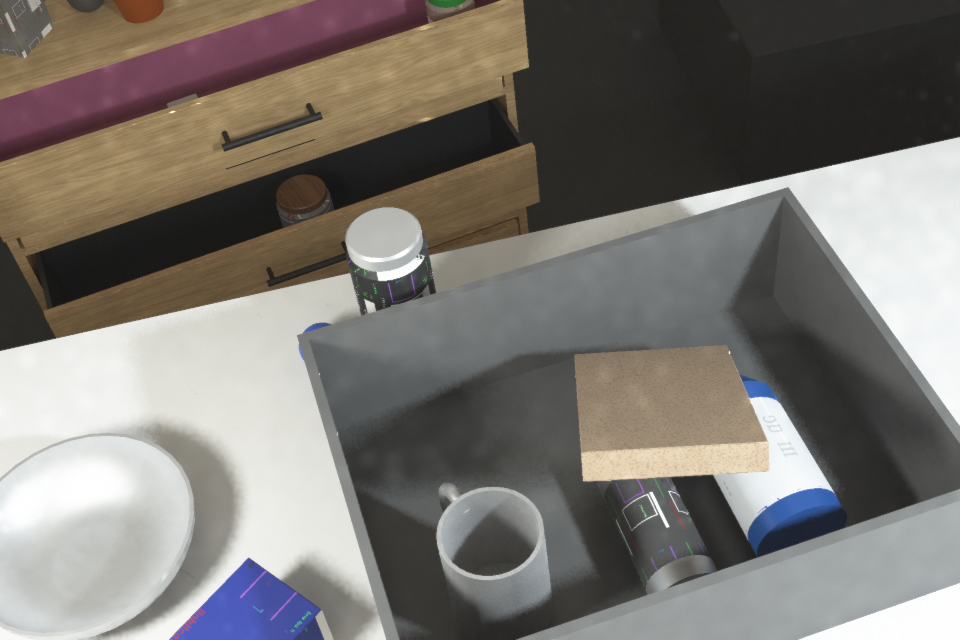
**Question:** Can you tell if the box seen at column 666, row 415 is closer to the camera than pixel column 569, row 366? Return JSON.
**Answer:** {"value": true}

**Question:** Looking at this photo, is pixel column 425, row 216 or the mug seen at column 492, row 548 farther from where the picture was taken? Return JSON.
**Answer:** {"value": "pixel column 425, row 216"}

**Question:** Compute the depth of pixel column 16, row 161 in camera coordinates. I need it in m. Roughly is fine. Return JSON.
**Answer:** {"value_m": 1.7}

**Question:** What's the distance from my viewpoint to the bowl seen at column 90, row 535, in m? Roughly is fine. Return JSON.
**Answer:** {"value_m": 1.0}

**Question:** How much distance lies between the bowl seen at column 90, row 535 and the box seen at column 666, row 415, point to point, in m? Roughly is fine. Return JSON.
**Answer:** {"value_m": 0.5}

**Question:** How far away does pixel column 340, row 7 sit from the point where this was shot, in m? Roughly is fine. Return JSON.
**Answer:** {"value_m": 1.9}

